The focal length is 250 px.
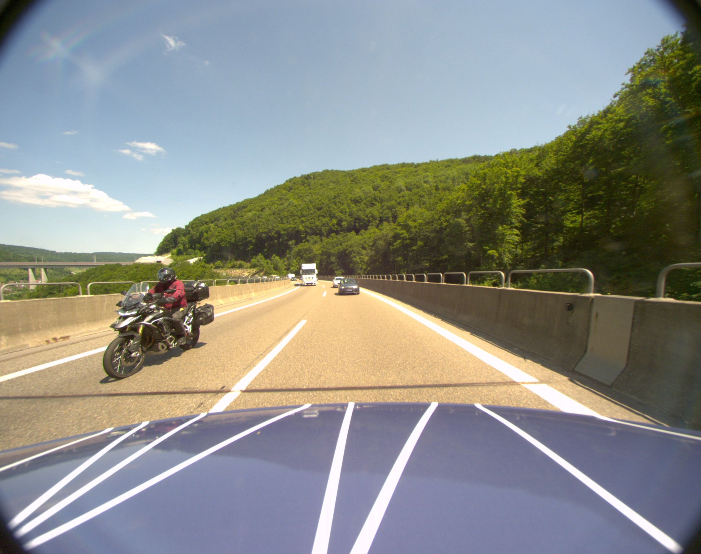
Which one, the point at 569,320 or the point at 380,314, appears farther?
the point at 380,314

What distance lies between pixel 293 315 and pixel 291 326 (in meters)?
2.46

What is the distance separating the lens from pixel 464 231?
6681 cm

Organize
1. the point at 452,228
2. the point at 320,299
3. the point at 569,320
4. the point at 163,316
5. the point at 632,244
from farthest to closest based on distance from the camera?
the point at 452,228 > the point at 632,244 > the point at 320,299 > the point at 163,316 > the point at 569,320

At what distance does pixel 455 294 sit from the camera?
8078 millimetres

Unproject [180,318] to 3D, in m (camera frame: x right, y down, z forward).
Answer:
(-3.37, 0.76, 4.84)

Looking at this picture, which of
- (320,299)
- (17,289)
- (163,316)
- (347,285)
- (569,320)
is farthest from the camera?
(347,285)

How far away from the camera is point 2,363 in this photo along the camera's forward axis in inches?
208

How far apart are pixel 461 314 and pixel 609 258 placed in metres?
51.7

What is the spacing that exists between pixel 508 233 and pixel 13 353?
5837cm

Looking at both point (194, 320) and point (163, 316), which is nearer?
point (163, 316)

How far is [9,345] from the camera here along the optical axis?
5.62 metres

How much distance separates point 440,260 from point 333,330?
229 feet

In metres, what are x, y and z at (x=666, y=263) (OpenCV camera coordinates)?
(44.22, -2.27, 34.63)

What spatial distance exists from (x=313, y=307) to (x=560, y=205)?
58372mm

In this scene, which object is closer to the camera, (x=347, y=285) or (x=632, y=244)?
(x=347, y=285)

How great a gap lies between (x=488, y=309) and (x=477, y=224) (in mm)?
61569

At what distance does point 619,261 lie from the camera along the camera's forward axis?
3815cm

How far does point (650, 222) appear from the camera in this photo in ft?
131

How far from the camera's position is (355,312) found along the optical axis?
34.7 feet

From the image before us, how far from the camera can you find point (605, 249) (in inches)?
1923

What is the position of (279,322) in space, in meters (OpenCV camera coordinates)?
(-2.72, 1.60, 9.22)

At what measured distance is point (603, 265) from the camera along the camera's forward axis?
124ft
